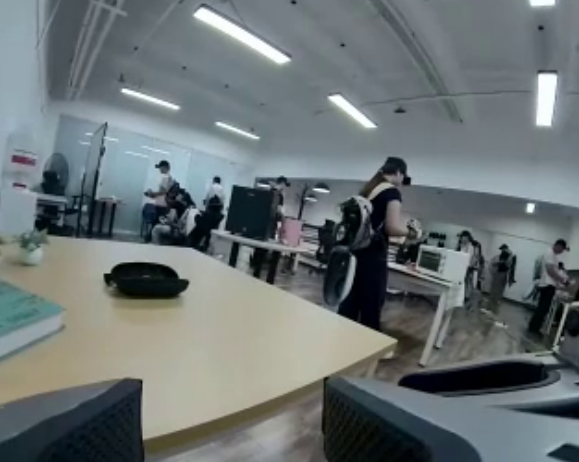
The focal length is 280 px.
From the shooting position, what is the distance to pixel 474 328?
401.9cm

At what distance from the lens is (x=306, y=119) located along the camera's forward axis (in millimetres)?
6121

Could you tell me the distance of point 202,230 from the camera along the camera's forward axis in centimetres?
352.8

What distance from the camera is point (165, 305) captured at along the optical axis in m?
0.52

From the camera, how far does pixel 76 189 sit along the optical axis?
426.7 centimetres

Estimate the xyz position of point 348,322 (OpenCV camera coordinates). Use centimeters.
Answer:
(15.6, 23.3, 70.2)

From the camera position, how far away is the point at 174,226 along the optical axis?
11.868 ft

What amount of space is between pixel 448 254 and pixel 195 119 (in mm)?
5162

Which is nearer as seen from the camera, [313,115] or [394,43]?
[394,43]

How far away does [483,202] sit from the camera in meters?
5.38

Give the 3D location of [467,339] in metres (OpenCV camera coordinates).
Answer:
(2.407, 1.395, 3.393)

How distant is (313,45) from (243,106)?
2.49 meters

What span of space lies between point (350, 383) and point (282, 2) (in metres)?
4.09

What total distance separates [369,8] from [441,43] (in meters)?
0.96

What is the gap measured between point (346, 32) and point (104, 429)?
440.0 cm

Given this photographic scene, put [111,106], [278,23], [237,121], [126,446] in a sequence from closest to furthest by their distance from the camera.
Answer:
1. [126,446]
2. [278,23]
3. [111,106]
4. [237,121]

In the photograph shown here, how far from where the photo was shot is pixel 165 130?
5.10 metres

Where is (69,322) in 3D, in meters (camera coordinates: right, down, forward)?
(-0.331, 0.142, 0.331)

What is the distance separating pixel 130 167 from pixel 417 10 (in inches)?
201.47

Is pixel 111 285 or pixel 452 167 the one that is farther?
pixel 452 167

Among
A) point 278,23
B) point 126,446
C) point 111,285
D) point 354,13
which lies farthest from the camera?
point 278,23

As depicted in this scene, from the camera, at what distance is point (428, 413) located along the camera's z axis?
5.6 cm

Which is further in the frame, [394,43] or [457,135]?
[457,135]
